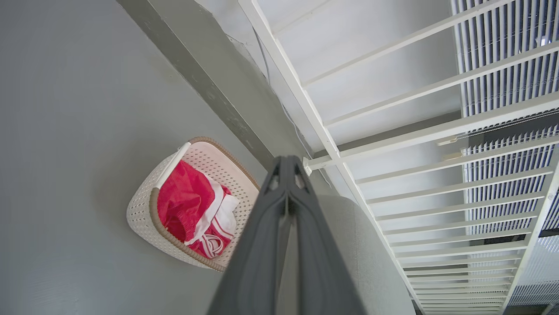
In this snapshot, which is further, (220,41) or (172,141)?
(220,41)

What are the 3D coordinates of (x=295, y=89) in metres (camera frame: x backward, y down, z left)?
(-0.747, -0.211, -0.055)

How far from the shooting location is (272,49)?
26.15 inches

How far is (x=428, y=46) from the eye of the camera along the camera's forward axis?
2.680ft

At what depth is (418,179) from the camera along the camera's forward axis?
106.2 cm

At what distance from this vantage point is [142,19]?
53.3cm

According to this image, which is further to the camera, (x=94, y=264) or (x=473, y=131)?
(x=473, y=131)

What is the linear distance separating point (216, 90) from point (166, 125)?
0.618 feet

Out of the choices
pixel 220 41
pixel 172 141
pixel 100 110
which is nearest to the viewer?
pixel 100 110

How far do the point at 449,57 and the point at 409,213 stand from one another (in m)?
0.85

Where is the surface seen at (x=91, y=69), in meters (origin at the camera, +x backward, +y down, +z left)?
(-0.427, -0.167, 0.394)

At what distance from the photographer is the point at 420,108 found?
99.9 cm

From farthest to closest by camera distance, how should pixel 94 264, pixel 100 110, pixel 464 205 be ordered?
pixel 464 205
pixel 100 110
pixel 94 264

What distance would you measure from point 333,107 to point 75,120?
97.5 centimetres

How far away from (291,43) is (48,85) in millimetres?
787

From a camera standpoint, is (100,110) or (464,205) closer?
(100,110)

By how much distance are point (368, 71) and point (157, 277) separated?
1018 mm

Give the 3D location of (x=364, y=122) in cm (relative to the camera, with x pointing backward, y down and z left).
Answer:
(-110.1, -14.1, -44.4)

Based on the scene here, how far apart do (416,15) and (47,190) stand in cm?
112.6

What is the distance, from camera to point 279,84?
1012 mm

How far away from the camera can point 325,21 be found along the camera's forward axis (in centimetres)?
81.5

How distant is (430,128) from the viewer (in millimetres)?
810

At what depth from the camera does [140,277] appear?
15.73 inches
